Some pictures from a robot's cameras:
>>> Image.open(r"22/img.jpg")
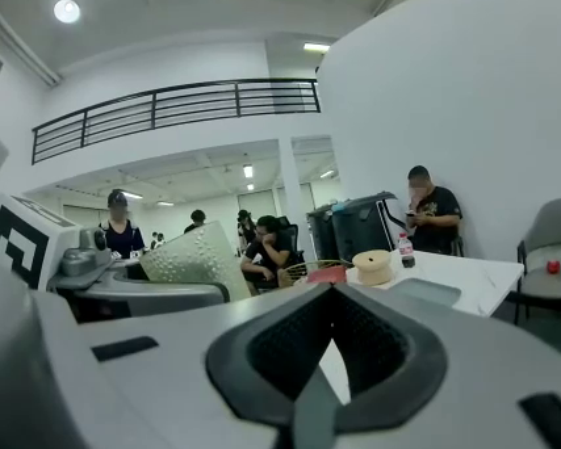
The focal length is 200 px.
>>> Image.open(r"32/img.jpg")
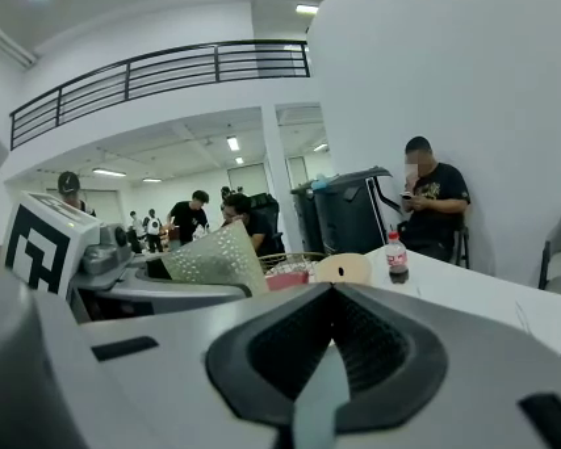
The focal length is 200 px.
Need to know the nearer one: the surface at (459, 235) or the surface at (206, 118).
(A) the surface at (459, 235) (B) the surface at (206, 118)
(A)
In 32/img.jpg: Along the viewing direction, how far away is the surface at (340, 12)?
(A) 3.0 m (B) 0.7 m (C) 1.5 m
(C)
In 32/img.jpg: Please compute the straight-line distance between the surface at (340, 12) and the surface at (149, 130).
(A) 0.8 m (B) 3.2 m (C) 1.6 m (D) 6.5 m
(B)
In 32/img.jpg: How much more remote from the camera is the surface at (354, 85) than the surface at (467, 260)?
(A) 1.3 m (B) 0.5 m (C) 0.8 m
(C)
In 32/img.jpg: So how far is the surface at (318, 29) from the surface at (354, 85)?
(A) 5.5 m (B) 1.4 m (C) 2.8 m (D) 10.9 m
(B)
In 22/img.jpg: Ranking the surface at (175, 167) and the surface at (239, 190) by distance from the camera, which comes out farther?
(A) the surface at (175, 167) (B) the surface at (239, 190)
(B)
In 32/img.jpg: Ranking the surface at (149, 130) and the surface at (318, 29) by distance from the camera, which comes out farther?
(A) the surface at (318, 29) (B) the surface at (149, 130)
(B)
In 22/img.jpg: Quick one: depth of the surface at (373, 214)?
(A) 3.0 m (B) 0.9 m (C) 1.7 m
(C)
